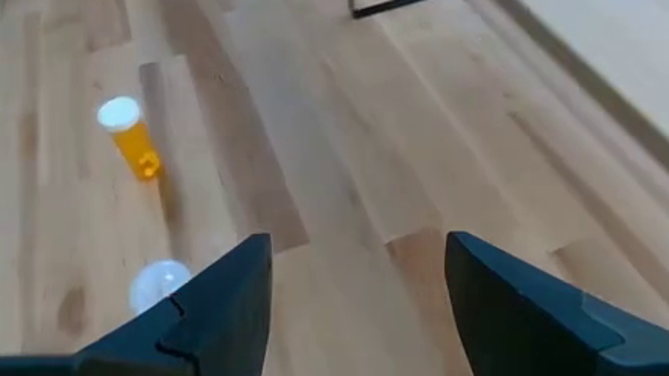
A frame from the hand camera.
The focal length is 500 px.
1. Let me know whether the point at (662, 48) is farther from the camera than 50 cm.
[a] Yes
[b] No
b
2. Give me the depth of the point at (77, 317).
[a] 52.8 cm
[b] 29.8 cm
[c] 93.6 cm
b
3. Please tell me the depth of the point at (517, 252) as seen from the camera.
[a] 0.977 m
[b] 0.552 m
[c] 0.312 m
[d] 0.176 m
c
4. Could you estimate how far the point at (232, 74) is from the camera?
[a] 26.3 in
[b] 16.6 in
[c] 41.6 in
b
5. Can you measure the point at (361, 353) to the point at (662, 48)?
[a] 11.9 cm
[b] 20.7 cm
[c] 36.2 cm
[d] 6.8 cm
b
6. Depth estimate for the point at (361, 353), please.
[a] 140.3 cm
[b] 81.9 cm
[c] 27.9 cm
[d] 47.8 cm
c
